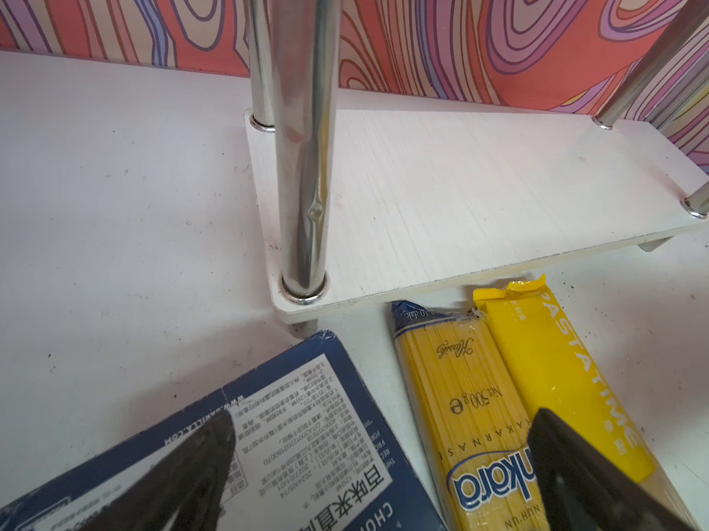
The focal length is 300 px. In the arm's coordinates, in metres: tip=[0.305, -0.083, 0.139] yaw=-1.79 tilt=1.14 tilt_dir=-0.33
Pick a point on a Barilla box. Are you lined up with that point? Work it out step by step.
Barilla box: pixel (322, 472)
Spot straight below the gripper: (350, 454)
Error right in the picture ≈ -0.012 m
Error up in the picture ≈ -0.007 m
Picture right, in the arm's axes = (cos(yaw), sin(yaw)) = (cos(-1.79), sin(-1.79)) = (-0.217, -0.976)
Picture up, in the arm's axes = (-sin(yaw), cos(yaw)) = (0.976, -0.217)
Move = error right × picture right + error up × picture up = -0.012 × (-0.217, -0.976) + (-0.007) × (0.976, -0.217) = (-0.004, 0.013) m
Target = tip + move = (0.305, -0.083) + (-0.004, 0.013) = (0.301, -0.070) m
Length of the move = √((-0.004)² + 0.013²) = 0.014 m
Lined up (within 0.02 m)? 0.014 < 0.02, so yes
